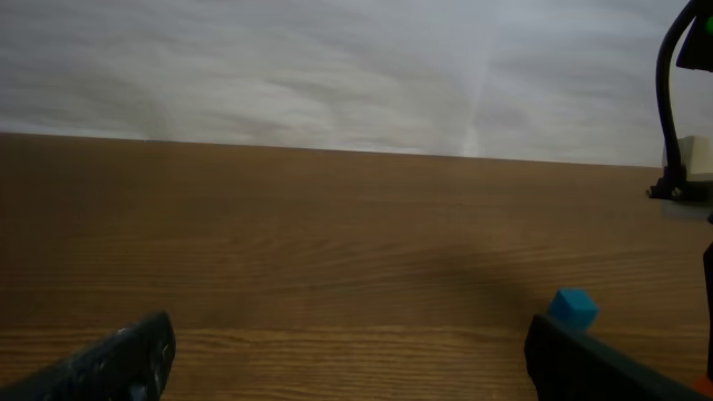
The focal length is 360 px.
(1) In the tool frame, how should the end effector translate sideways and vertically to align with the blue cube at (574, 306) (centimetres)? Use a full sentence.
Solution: To center the blue cube at (574, 306) on the tool axis, the gripper moves 19.1 centimetres to the right and 15.4 centimetres down.
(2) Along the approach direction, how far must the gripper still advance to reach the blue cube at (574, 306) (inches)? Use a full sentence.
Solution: The forward distance from the fingertips along the gripper's axis to the blue cube at (574, 306) is 7.4 inches.
